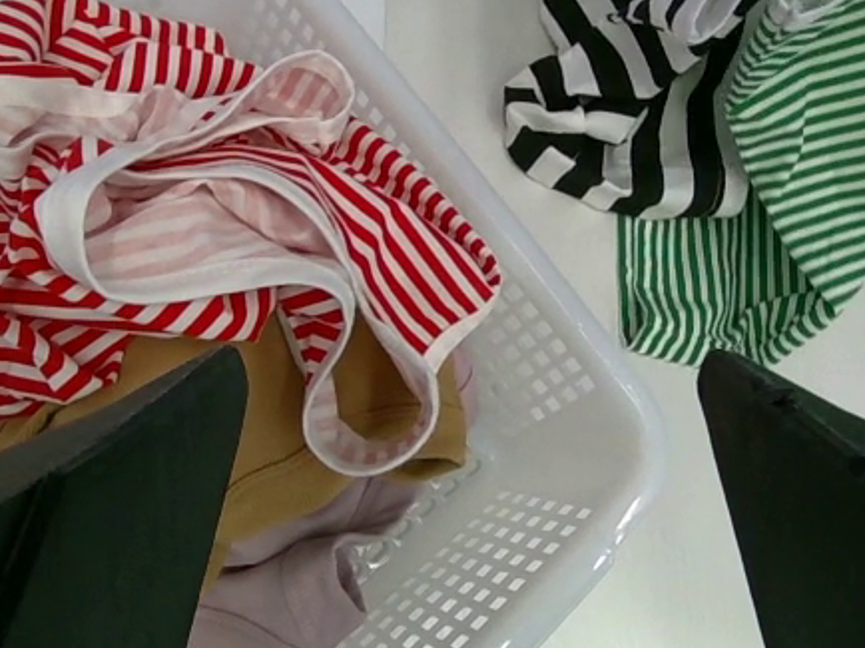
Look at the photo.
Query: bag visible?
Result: no
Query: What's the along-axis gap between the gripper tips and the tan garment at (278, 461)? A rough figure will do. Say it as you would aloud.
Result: forty-seven millimetres
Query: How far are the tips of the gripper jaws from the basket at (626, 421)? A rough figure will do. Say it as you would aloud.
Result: two hundred four millimetres
